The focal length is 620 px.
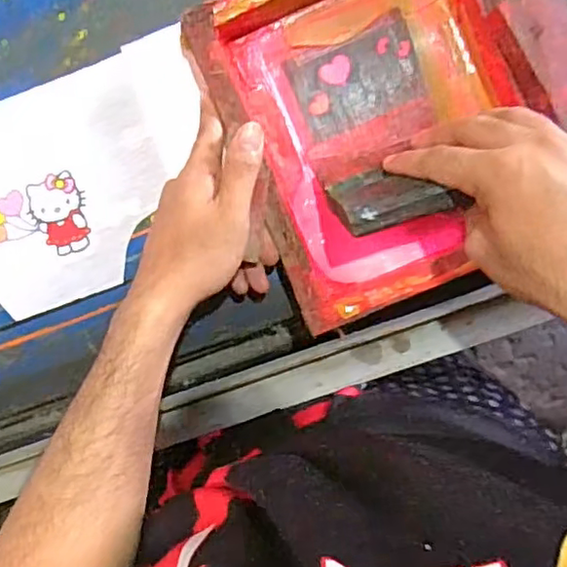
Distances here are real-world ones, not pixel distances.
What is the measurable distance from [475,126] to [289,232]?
0.437 feet

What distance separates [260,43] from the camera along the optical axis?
47.7 centimetres

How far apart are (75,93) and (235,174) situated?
161mm

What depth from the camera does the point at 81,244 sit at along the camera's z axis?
1.562ft

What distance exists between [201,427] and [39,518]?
16.7 cm

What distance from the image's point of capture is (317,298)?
455 mm

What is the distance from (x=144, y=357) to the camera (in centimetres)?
38.2

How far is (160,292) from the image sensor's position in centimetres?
38.9

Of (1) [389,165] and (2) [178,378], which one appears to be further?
(2) [178,378]

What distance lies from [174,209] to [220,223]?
3.2cm

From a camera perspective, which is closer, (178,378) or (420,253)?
(420,253)

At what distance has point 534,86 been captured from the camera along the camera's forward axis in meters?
0.442

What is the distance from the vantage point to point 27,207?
0.472 m

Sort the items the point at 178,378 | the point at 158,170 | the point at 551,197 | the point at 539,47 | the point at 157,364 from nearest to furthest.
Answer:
1. the point at 551,197
2. the point at 157,364
3. the point at 539,47
4. the point at 158,170
5. the point at 178,378

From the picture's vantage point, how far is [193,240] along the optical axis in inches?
15.51

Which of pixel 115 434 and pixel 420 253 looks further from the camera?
pixel 420 253

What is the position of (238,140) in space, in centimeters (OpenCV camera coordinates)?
(-3.2, -9.3, 41.1)

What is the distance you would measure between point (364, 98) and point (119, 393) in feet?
0.935

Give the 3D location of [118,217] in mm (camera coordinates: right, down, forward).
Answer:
(-133, -52, 477)

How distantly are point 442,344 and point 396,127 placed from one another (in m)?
0.170

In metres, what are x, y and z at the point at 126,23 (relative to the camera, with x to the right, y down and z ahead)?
(-0.124, -0.200, 0.472)

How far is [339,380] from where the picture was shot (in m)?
0.489

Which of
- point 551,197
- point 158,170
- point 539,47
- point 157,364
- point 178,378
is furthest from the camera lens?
point 178,378
